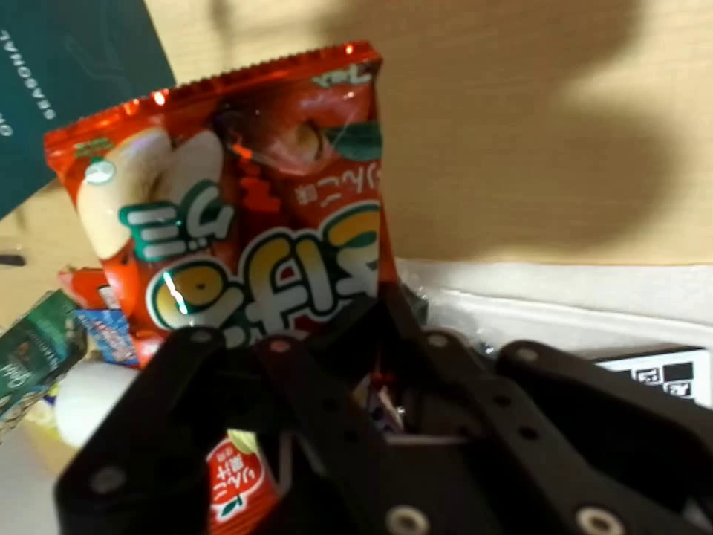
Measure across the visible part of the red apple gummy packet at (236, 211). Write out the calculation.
Actual size ≈ 7.8 cm
Edge pixels: (94, 249), (380, 173)
Size in pixels = √((380 − 94)² + (249 − 173)²) = 296 px
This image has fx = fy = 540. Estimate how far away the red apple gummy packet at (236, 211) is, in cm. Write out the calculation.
Distance from the camera = focal length × actual size / size in pixels = 540 × 7.8 / 296 = 14.2 cm
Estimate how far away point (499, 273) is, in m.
0.441
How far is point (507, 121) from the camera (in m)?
0.372
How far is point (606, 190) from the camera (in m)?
0.377
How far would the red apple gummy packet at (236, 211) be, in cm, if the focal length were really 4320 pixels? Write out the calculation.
Distance from the camera = focal length × actual size / size in pixels = 4320 × 7.8 / 296 = 113.8 cm
